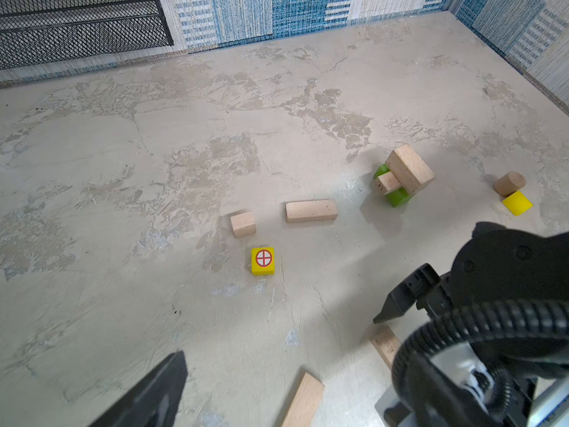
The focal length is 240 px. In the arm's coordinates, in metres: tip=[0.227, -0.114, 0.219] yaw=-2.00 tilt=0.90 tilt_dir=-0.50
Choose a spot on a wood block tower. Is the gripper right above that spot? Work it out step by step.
Wood block tower: at (403, 180)
Spot straight below the gripper: (280, 330)
Offset right in the image ≈ 0.171 m
Offset up in the image ≈ 0.177 m
Image right, in the arm's axes = (cos(yaw), sin(yaw)) = (cos(-2.00), sin(-2.00)) = (-0.416, -0.909)
Image up, in the arm's axes = (-sin(yaw), cos(yaw)) = (0.909, -0.416)
Move = offset right × image right + offset up × image up = 0.171 × (-0.416, -0.909) + 0.177 × (0.909, -0.416) = (0.090, -0.229) m
New position = tip + move = (0.227, -0.114) + (0.090, -0.229) = (0.317, -0.343) m
Length of the move = √(0.090² + (-0.229)²) = 0.246 m
Lined up (within 0.02 m)? 0.246 ≥ 0.02, so no
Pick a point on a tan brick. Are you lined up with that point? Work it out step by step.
Tan brick: at (311, 210)
Spot straight below the gripper: (280, 330)
Offset right in the image ≈ 0.042 m
Offset up in the image ≈ 0.146 m
Image right, in the arm's axes = (cos(yaw), sin(yaw)) = (cos(-2.00), sin(-2.00)) = (-0.416, -0.909)
Image up, in the arm's axes = (-sin(yaw), cos(yaw)) = (0.909, -0.416)
Move = offset right × image right + offset up × image up = 0.042 × (-0.416, -0.909) + 0.146 × (0.909, -0.416) = (0.115, -0.099) m
New position = tip + move = (0.227, -0.114) + (0.115, -0.099) = (0.342, -0.213) m
Length of the move = √(0.115² + (-0.099)²) = 0.152 m
Lined up (within 0.02 m)? 0.152 ≥ 0.02, so no
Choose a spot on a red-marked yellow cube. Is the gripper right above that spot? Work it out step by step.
Red-marked yellow cube: at (263, 260)
Spot straight below the gripper: (280, 330)
Offset right in the image ≈ -0.024 m
Offset up in the image ≈ 0.076 m
Image right, in the arm's axes = (cos(yaw), sin(yaw)) = (cos(-2.00), sin(-2.00)) = (-0.416, -0.909)
Image up, in the arm's axes = (-sin(yaw), cos(yaw)) = (0.909, -0.416)
Move = offset right × image right + offset up × image up = -0.024 × (-0.416, -0.909) + 0.076 × (0.909, -0.416) = (0.079, -0.010) m
New position = tip + move = (0.227, -0.114) + (0.079, -0.010) = (0.306, -0.124) m
Length of the move = √(0.079² + (-0.010)²) = 0.080 m
Lined up (within 0.02 m)? 0.080 ≥ 0.02, so no
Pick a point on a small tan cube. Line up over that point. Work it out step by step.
Small tan cube: at (243, 225)
Spot straight below the gripper: (280, 330)
Offset right in the image ≈ -0.050 m
Offset up in the image ≈ 0.117 m
Image right, in the arm's axes = (cos(yaw), sin(yaw)) = (cos(-2.00), sin(-2.00)) = (-0.416, -0.909)
Image up, in the arm's axes = (-sin(yaw), cos(yaw)) = (0.909, -0.416)
Move = offset right × image right + offset up × image up = -0.050 × (-0.416, -0.909) + 0.117 × (0.909, -0.416) = (0.127, -0.003) m
New position = tip + move = (0.227, -0.114) + (0.127, -0.003) = (0.354, -0.117) m
Length of the move = √(0.127² + (-0.003)²) = 0.127 m
Lined up before the move (within 0.02 m)? 0.127 ≥ 0.02, so no
